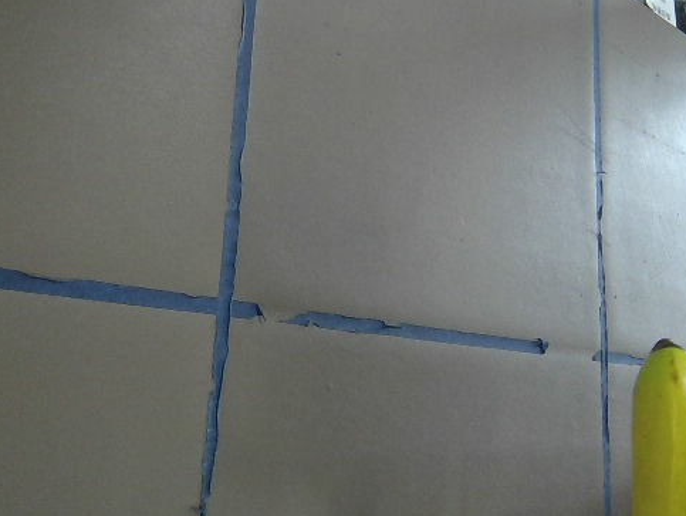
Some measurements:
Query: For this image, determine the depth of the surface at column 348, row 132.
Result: about 45.3 centimetres
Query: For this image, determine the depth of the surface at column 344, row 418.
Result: about 42.3 centimetres
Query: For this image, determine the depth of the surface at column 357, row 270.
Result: about 44.4 centimetres
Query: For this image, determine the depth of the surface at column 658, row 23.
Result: about 76.8 centimetres
